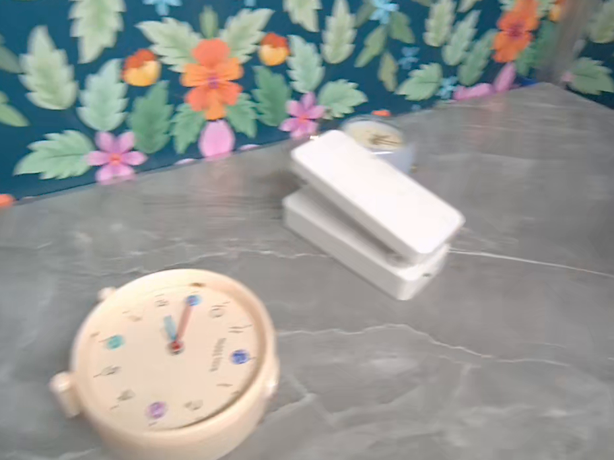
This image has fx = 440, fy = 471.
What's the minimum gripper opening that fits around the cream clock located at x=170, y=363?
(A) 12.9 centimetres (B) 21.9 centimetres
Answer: (A) 12.9 centimetres
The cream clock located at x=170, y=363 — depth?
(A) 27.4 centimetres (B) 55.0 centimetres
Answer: (A) 27.4 centimetres
